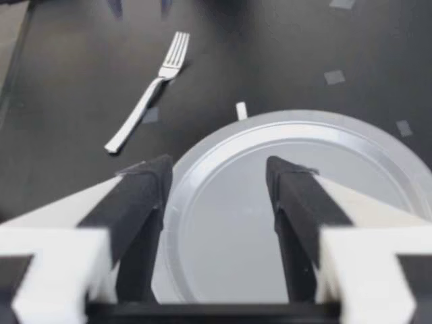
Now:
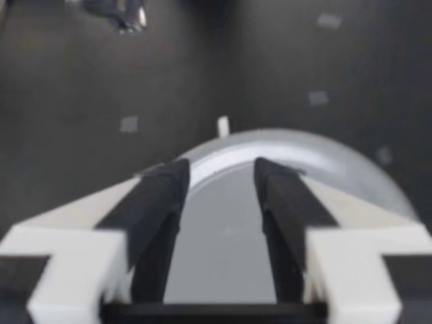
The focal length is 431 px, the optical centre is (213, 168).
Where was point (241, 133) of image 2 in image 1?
[259, 116]
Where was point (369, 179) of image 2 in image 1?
[389, 153]
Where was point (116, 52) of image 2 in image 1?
[135, 48]
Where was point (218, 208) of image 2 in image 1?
[240, 189]
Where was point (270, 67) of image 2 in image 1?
[285, 51]
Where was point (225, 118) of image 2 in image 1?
[242, 104]
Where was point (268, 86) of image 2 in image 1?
[285, 70]
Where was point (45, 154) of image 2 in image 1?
[72, 148]
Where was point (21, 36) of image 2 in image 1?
[44, 40]
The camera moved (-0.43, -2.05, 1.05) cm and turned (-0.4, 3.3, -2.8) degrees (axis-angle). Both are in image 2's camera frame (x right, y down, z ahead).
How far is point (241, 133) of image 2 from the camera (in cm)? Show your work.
Match in image 1: (259, 116)
Lens distortion: small
Corrected for the turn = (259, 116) rotated by (0.4, -3.3, 2.8) degrees = (237, 115)
Disparity in y = 115 − 133 = -18 px
Pixels from centre = 115 − 168 = -53 px
Depth = (focal length × move down − pixels from centre × move ahead) ÷ disparity = (431 × (-2.05) − (-53) × 1.05) ÷ (-18) = (-883.55 − (-55.65)) ÷ (-18) = -827.9 ÷ (-18) = 46.0 cm
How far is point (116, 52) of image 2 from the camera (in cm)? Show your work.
Match in image 1: (135, 48)
Lens distortion: small
Corrected for the turn = (135, 48) rotated by (0.4, -3.3, 2.8) degrees = (115, 39)
Disparity in y = 39 − 52 = -13 px
Pixels from centre = 39 − 168 = -129 px
Depth = (focal length × move down − pixels from centre × move ahead) ÷ disparity = (431 × (-2.05) − (-129) × 1.05) ÷ (-13) = (-883.55 − (-135.45)) ÷ (-13) = -748.1 ÷ (-13) = 57.5 cm
